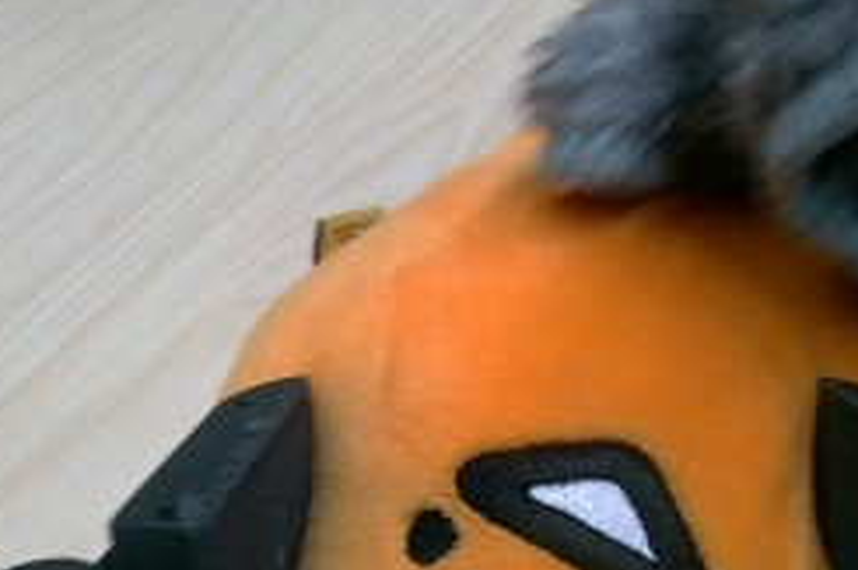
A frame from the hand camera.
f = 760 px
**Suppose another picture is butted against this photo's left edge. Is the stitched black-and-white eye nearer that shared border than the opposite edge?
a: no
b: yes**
a: no

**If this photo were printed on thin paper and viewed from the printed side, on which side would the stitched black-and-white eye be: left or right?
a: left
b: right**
b: right

